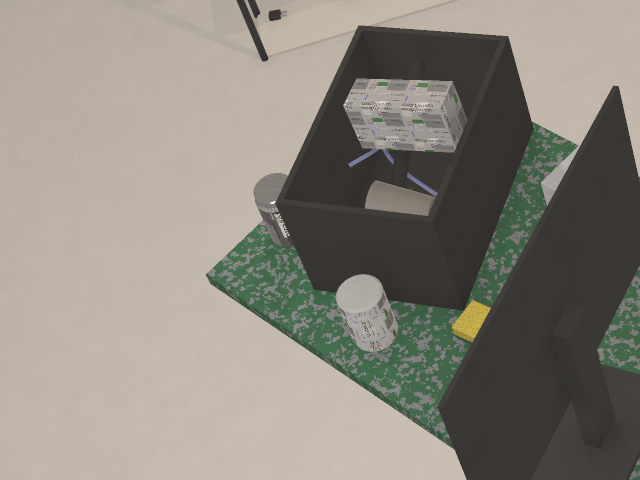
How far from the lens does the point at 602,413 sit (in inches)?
103.61

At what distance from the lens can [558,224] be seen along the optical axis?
2.41 meters

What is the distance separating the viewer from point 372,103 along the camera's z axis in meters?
2.87

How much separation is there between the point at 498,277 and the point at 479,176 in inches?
6.43

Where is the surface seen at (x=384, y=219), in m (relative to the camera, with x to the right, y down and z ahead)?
(0.096, -0.031, 2.770)

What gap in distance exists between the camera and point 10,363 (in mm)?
4182

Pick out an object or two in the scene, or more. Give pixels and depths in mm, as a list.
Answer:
- box (406, 114): 2852 mm

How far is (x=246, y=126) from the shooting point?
445.5 centimetres

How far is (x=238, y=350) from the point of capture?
13.210 ft

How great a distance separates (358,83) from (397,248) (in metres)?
0.28

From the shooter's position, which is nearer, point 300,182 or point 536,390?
point 536,390

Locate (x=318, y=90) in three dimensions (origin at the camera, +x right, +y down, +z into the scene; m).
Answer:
(-0.004, -0.359, 4.465)

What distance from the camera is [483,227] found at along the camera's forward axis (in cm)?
292.9

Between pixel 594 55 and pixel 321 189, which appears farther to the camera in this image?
pixel 594 55

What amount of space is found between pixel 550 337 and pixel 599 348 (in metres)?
0.33

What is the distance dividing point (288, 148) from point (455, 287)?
1573 millimetres

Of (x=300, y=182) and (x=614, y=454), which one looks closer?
(x=614, y=454)

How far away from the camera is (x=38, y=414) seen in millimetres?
4066
